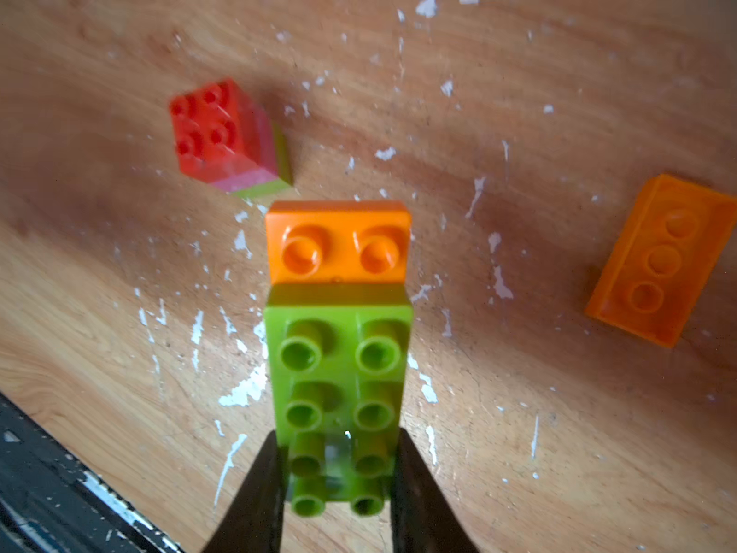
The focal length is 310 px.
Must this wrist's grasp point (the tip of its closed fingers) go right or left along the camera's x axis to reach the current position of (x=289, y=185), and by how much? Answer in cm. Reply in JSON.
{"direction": "left", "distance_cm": 3.8}

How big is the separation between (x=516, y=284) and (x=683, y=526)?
12.7 cm

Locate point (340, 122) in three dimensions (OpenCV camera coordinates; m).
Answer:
(-0.017, -0.083, 0.176)

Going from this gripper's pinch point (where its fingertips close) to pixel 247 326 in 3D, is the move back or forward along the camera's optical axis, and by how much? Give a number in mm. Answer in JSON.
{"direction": "forward", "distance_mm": 91}

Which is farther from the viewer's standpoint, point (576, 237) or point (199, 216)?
point (199, 216)

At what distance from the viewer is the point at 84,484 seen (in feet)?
0.685

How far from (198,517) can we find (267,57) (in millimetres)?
277

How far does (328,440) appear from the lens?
0.082 m

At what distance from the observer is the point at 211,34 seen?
0.184 m

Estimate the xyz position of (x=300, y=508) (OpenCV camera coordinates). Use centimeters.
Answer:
(-2.0, 6.2, 8.8)

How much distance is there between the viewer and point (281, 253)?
71 mm

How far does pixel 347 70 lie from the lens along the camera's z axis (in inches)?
6.89

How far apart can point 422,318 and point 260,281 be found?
98mm

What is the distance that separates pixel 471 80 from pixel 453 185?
5.2 centimetres

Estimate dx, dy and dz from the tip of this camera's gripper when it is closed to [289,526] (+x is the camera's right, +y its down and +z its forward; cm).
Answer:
(-4.0, 9.3, 9.2)

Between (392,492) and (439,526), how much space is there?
32 millimetres

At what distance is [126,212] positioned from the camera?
0.641 ft

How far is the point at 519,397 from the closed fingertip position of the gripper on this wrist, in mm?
114

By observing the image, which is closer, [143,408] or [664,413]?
[664,413]

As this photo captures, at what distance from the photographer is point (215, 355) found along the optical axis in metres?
0.190

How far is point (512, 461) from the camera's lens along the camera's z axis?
0.562ft

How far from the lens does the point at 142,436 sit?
0.199 m

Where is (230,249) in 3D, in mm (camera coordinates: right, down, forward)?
(-88, -16, 187)

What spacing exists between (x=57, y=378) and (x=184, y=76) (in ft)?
0.727

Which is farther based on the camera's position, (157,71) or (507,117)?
(157,71)
